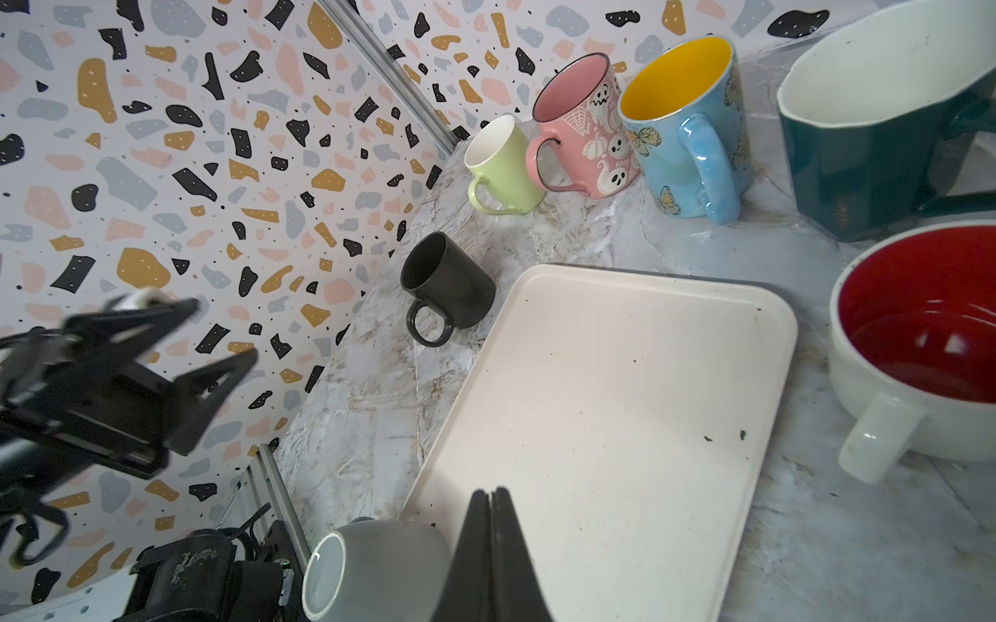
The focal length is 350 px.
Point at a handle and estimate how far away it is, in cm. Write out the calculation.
Position in the image: (696, 135)
Endpoints: (691, 117), (731, 221)
Span in pixels = √((731 - 691)² + (221 - 117)²) = 111 px
Physical span ≈ 8.0 cm
Distance from the camera = focal length × physical span / span in pixels = 350 × 8.0 / 111 = 25.2 cm
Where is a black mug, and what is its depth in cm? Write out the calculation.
Position in the image: (447, 283)
Endpoints: (405, 261), (470, 326)
Span in pixels = √((470 - 405)² + (326 - 261)²) = 92 px
Physical span ≈ 11.6 cm
Distance from the camera = focal length × physical span / span in pixels = 350 × 11.6 / 92 = 44.1 cm
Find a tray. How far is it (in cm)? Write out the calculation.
Position in the image: (617, 403)
Endpoints: (457, 397), (755, 481)
Span in pixels = √((755 - 457)² + (481 - 397)²) = 310 px
Physical span ≈ 27.3 cm
Distance from the camera = focal length × physical span / span in pixels = 350 × 27.3 / 310 = 30.8 cm
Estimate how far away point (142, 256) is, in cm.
54.7
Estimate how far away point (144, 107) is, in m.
0.53
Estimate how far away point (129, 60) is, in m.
0.51
